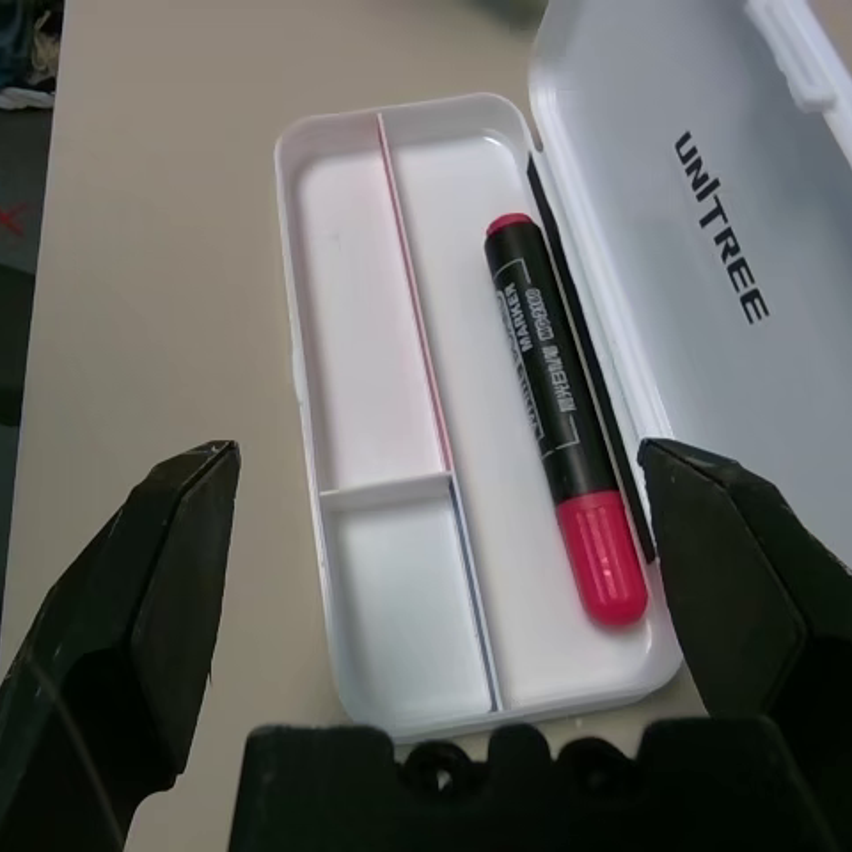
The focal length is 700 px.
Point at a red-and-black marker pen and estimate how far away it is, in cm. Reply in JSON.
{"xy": [551, 377], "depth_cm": 19.5}
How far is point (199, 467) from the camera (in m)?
0.106
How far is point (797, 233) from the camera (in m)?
0.138
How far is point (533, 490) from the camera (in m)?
0.193
